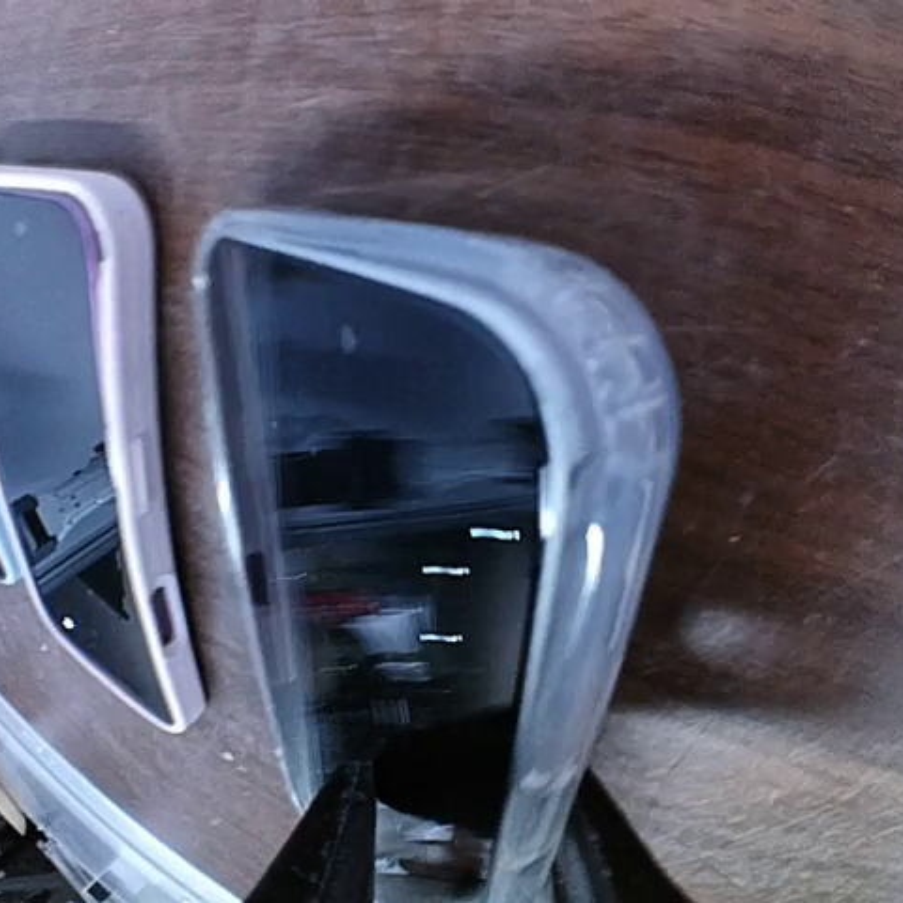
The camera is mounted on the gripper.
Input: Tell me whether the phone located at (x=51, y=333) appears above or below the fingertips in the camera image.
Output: Above
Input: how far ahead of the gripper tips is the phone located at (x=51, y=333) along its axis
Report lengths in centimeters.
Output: About 4.7 centimeters
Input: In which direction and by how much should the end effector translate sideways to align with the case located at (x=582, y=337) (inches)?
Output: Right: 0.4 inches
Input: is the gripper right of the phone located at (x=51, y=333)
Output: Yes
